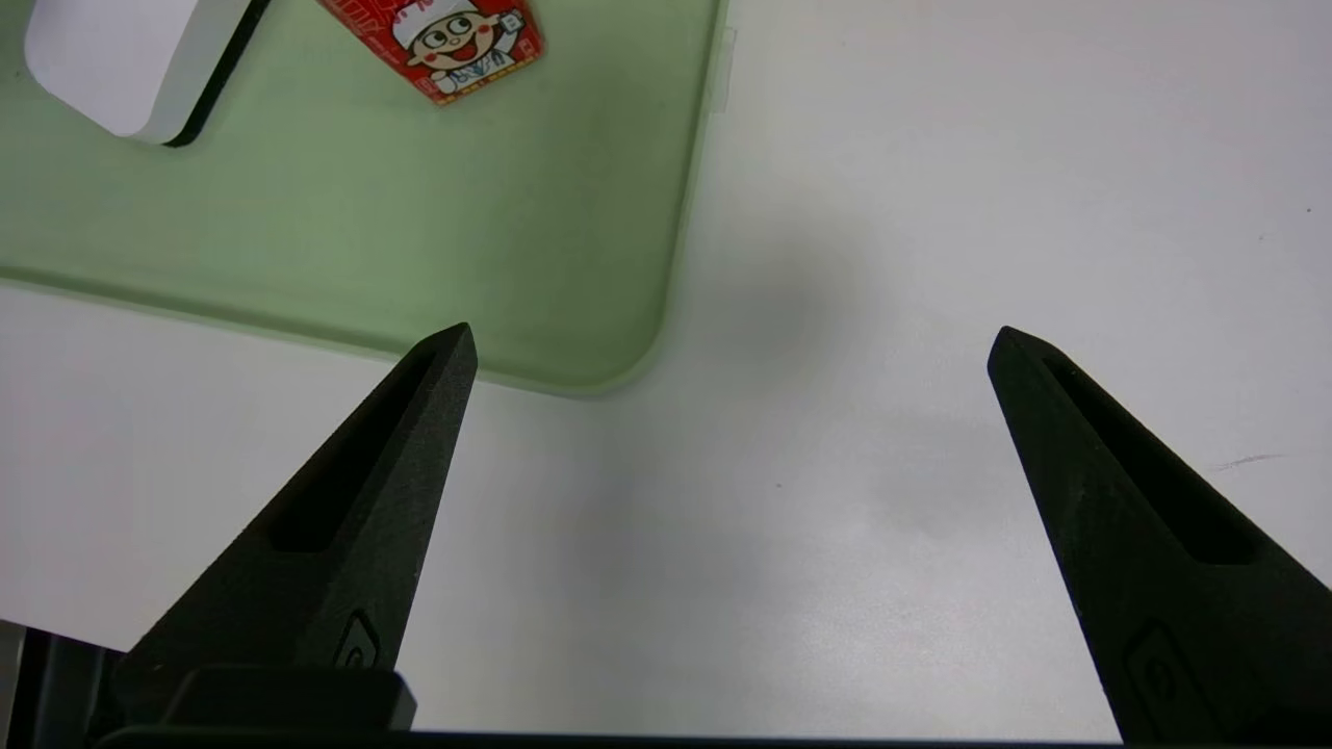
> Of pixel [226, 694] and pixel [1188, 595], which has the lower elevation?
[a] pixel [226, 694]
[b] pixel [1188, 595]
[b]
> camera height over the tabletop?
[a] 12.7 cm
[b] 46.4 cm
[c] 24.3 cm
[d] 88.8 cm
[c]
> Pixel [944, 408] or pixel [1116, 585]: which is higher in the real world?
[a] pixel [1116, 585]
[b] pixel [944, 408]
[a]
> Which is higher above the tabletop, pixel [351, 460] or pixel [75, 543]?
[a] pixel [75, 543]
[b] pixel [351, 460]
[b]
